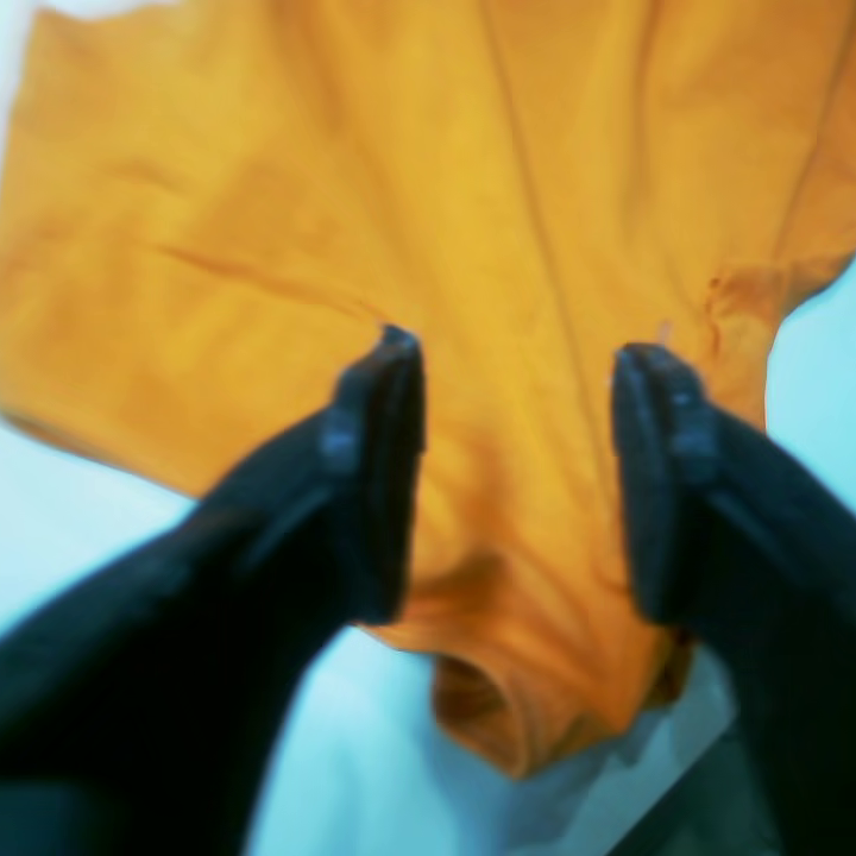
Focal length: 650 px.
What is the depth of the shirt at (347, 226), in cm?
25.5
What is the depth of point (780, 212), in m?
0.27
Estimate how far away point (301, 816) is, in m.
0.24
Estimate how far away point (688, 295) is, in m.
0.26
